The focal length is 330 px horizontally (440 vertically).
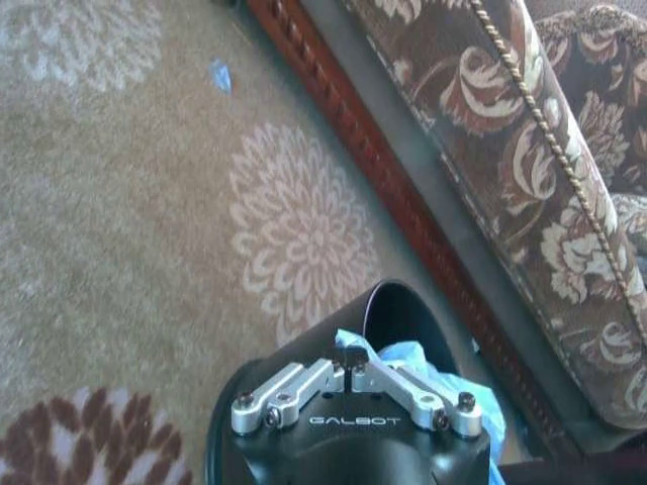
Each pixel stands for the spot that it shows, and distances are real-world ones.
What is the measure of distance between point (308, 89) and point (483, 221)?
1.400 feet

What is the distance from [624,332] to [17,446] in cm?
107.7

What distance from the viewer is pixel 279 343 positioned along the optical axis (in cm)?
56.0

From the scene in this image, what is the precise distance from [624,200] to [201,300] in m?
1.355

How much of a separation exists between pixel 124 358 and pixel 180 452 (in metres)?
0.109

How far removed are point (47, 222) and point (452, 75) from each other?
60.6cm

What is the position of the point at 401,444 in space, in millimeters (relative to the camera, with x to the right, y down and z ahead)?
(26, 53, 117)

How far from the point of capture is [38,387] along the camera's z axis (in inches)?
12.91

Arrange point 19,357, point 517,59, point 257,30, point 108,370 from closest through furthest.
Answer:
1. point 19,357
2. point 108,370
3. point 517,59
4. point 257,30

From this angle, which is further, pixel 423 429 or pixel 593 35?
pixel 593 35

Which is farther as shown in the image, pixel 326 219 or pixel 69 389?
pixel 326 219

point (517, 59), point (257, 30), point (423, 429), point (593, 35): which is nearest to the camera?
point (423, 429)

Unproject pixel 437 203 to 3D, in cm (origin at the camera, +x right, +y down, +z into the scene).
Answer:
(26.1, -7.5, 78.8)

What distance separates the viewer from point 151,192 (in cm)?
47.3

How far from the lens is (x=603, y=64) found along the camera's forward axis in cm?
103.9

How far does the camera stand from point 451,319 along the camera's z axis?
1049mm

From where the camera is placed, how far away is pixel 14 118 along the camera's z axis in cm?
37.4

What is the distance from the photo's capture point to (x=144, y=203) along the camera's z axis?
46.1 cm

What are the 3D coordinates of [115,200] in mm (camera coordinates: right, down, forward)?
(-282, -44, 433)

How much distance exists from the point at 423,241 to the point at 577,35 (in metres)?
0.758

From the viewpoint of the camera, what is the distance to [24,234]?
352 millimetres

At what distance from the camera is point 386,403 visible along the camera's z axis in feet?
0.473

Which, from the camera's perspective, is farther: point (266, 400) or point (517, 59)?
point (517, 59)
